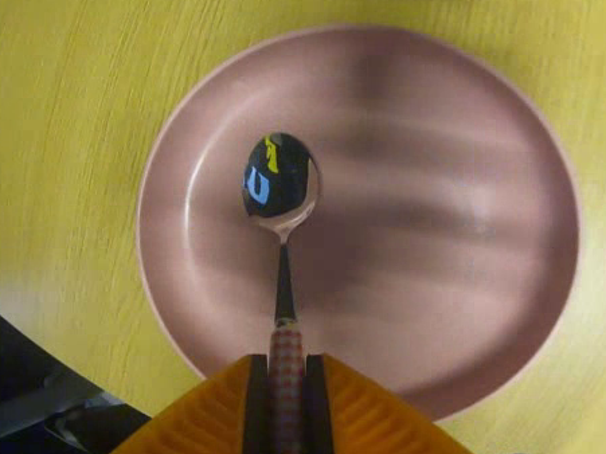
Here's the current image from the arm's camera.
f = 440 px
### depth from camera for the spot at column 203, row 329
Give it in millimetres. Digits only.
233

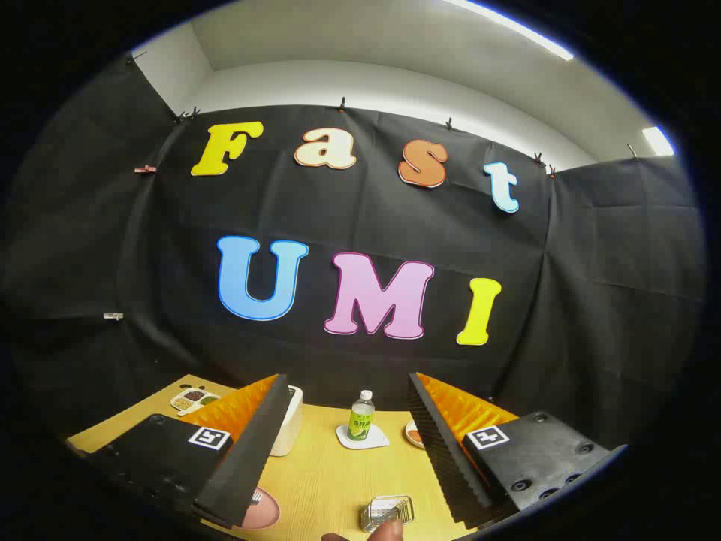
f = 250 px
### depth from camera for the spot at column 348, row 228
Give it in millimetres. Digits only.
848

